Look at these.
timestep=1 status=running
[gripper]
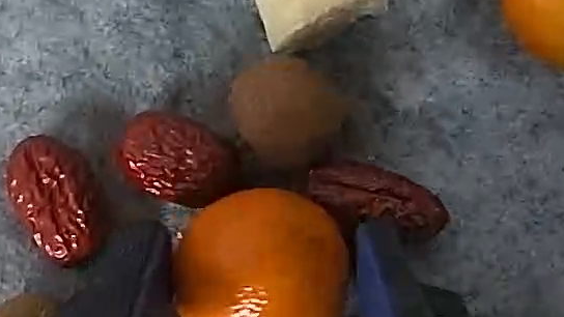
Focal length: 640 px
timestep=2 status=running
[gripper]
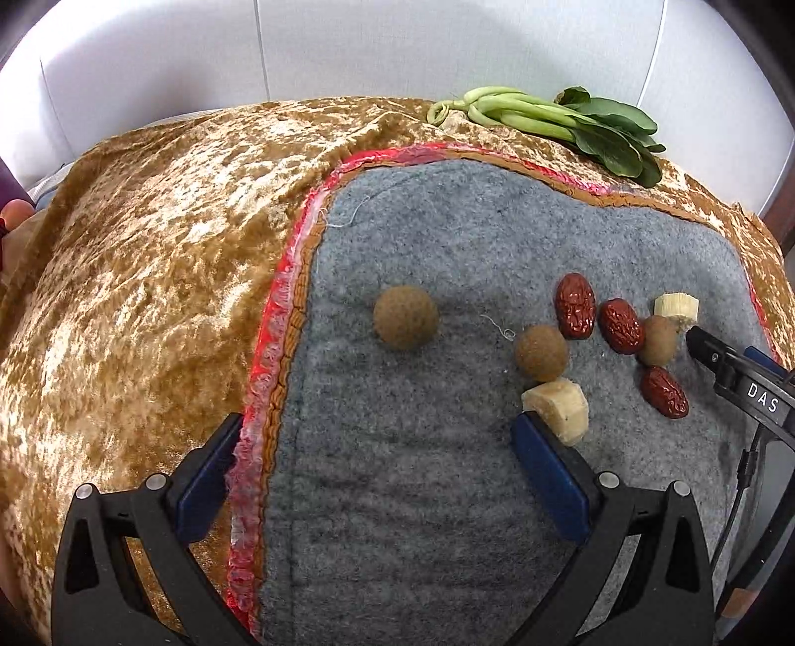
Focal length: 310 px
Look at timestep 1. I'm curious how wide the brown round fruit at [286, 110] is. around 25 millimetres
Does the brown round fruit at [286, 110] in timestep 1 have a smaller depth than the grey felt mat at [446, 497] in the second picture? no
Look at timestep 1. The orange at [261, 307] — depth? around 103 millimetres
